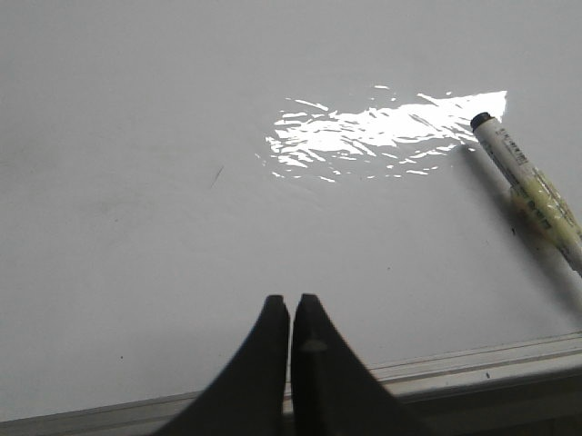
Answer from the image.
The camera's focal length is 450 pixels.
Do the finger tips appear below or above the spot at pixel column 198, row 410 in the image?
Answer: Above.
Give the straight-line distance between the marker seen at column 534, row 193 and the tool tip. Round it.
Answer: 20 centimeters.
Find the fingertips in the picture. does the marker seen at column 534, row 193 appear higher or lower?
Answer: Higher.
